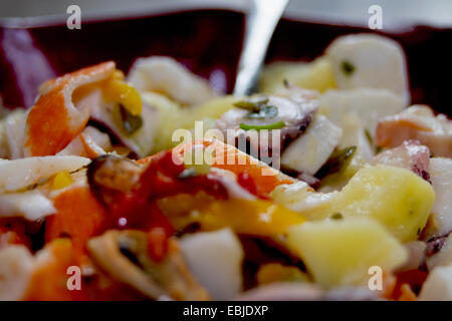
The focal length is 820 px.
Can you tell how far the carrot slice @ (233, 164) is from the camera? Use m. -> 0.148m
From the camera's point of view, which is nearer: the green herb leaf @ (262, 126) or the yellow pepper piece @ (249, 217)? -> the yellow pepper piece
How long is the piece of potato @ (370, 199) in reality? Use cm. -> 2.8cm
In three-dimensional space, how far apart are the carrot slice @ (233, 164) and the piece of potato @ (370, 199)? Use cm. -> 2.5cm
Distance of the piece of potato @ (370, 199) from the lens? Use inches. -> 5.6in
